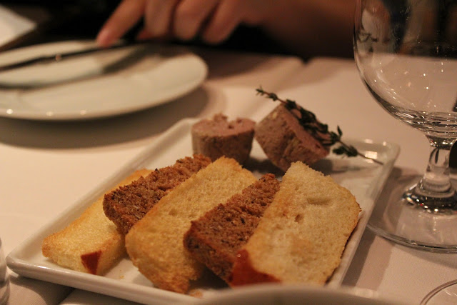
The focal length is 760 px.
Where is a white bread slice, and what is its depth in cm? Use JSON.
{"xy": [176, 221], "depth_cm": 41.9}
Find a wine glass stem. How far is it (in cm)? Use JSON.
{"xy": [437, 170], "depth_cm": 48.8}
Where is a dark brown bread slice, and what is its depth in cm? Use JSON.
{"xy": [230, 226], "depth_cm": 40.9}
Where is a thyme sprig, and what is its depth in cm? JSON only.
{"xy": [317, 127], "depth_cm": 53.1}
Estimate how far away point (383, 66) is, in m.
0.459
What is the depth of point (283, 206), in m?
0.421
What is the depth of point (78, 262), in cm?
41.3
